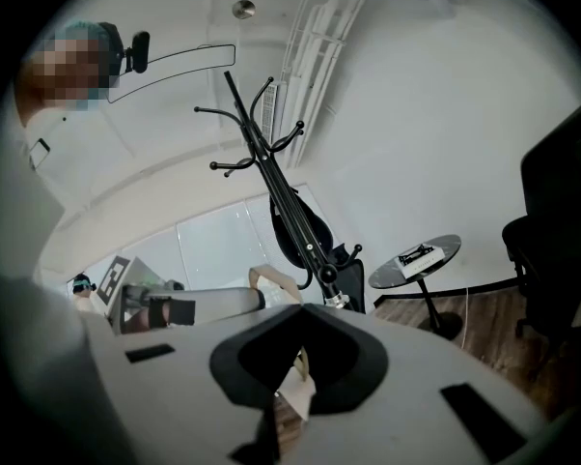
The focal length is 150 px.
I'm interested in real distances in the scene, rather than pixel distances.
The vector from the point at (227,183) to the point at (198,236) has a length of 3 feet.
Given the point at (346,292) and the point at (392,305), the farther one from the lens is the point at (392,305).
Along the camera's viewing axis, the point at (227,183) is 7 feet out.
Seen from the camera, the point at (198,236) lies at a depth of 6 feet.
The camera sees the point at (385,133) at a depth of 4 feet.
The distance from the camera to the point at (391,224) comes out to 5 feet.
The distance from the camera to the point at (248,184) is 7 feet.
